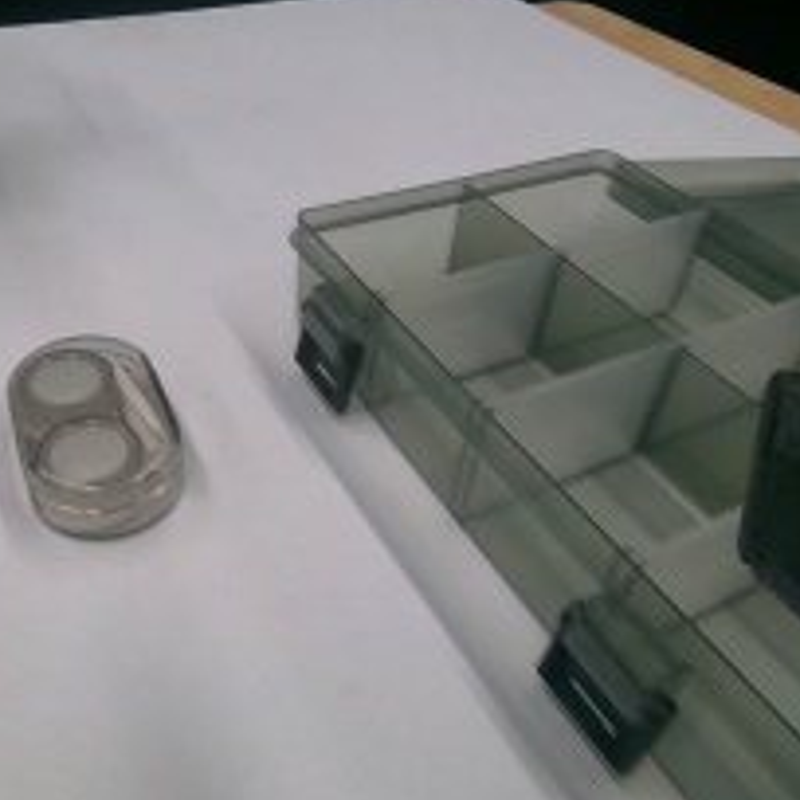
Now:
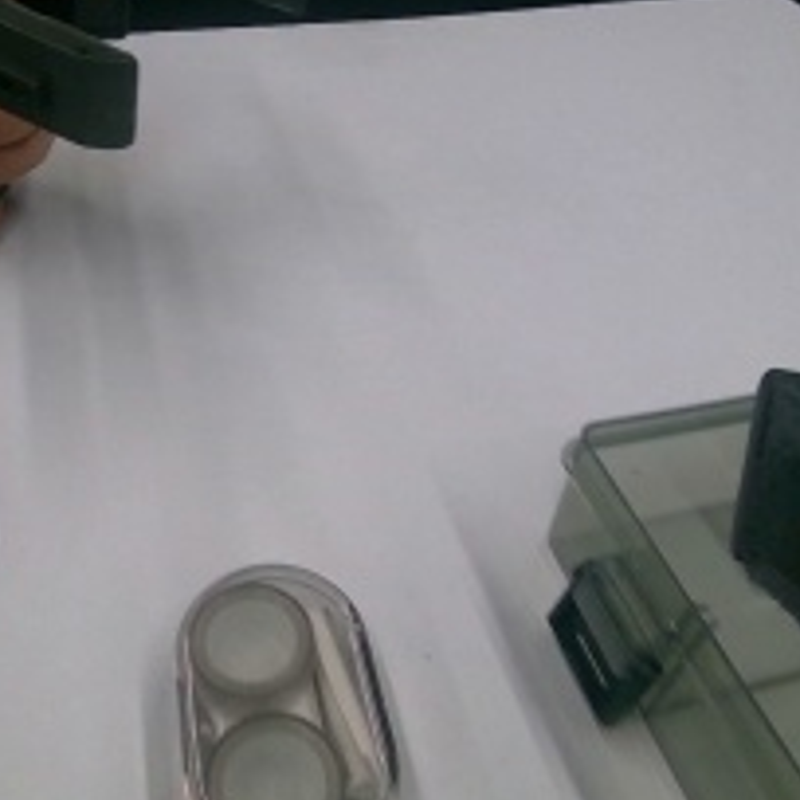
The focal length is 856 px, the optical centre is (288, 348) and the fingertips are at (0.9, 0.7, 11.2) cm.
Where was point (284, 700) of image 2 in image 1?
[92, 408]
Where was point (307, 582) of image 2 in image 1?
[108, 345]
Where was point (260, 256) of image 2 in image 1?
[62, 174]
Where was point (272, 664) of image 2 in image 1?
[83, 391]
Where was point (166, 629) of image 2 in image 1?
out of view
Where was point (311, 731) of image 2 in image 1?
[113, 422]
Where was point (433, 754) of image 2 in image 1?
[213, 448]
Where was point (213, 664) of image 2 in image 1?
[37, 396]
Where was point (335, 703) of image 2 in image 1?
[131, 407]
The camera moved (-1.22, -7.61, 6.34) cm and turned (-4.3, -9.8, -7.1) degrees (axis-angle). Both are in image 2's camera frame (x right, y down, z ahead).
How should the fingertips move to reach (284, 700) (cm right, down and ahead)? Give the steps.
Same point in image 1: (92, 408)
Lens distortion: small
Without the rotation = (92, 408) rotated by (4.3, 9.8, 7.1) degrees = (240, 328)
Shift in y = 328 - 700 = -372 px
Pixels from centre = 328 - 348 = -20 px
Depth = (focal length * move down - pixels from centre * move ahead) / shift = (856 * (-7.61) - (-20) * 6.34) / (-372) = (-6514.16 - (-126.8)) / (-372) = -6387.36 / (-372) = 17.2 cm
Right of the camera = (x - centre x) * depth / focal length = (284 - 288) * 17.2 / 856 = -0.1 cm
Down from the camera = (y - centre y) * depth / focal length = (700 - 348) * 17.2 / 856 = 7.1 cm
From the fingertips = (right, down, depth) - fingertips = (-0.1, 7.1, 17.2) - (0.9, 0.7, 11.2) = (-1.0, 6.4, 6.0) cm
Between the fingers? no
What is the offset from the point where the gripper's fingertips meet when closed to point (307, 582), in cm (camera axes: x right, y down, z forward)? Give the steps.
Same point in image 1: (108, 345)
Lens distortion: small
Without the rotation = (108, 345) rotated by (4.3, 9.8, 7.1) degrees = (262, 268)
Shift in y = 268 - 582 = -314 px
Pixels from centre = 268 - 348 = -80 px
Depth = (focal length * move down - pixels from centre * move ahead) / shift = (856 * (-7.61) - (-80) * 6.34) / (-314) = (-6514.16 - (-507.2)) / (-314) = -6006.96 / (-314) = 19.1 cm
Right of the camera = (x - centre x) * depth / focal length = (307 - 288) * 19.1 / 856 = 0.4 cm
Down from the camera = (y - centre y) * depth / focal length = (582 - 348) * 19.1 / 856 = 5.2 cm
From the fingertips = (right, down, depth) - fingertips = (0.4, 5.2, 19.1) - (0.9, 0.7, 11.2) = (-0.5, 4.5, 7.9) cm
Between the fingers? no
